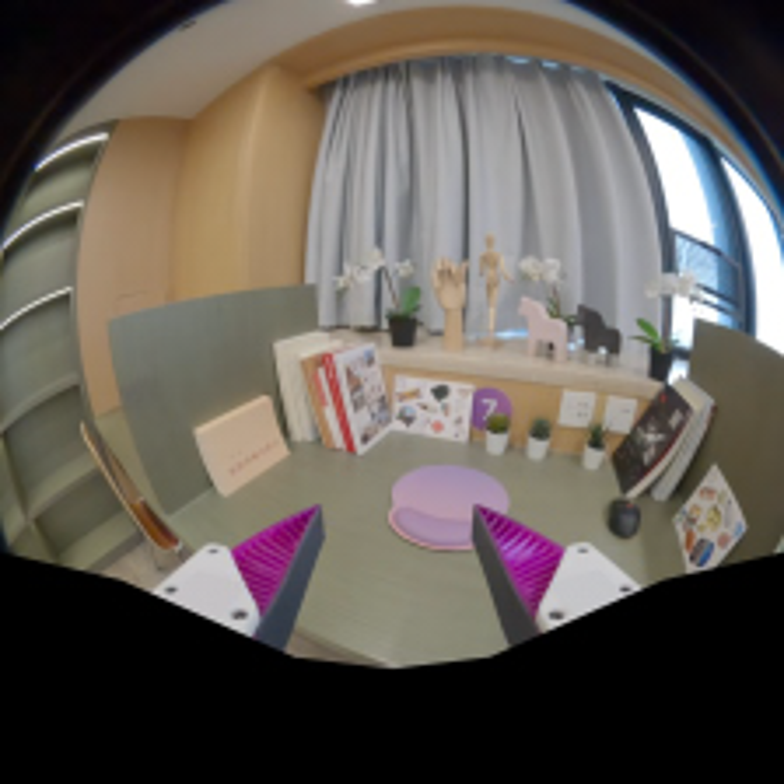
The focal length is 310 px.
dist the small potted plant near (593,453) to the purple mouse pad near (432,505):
0.394 metres.
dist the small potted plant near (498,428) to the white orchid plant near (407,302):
0.426 metres.
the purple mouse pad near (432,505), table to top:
0.016 metres.
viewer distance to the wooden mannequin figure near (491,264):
0.776 metres.
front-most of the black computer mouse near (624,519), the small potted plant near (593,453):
The black computer mouse.
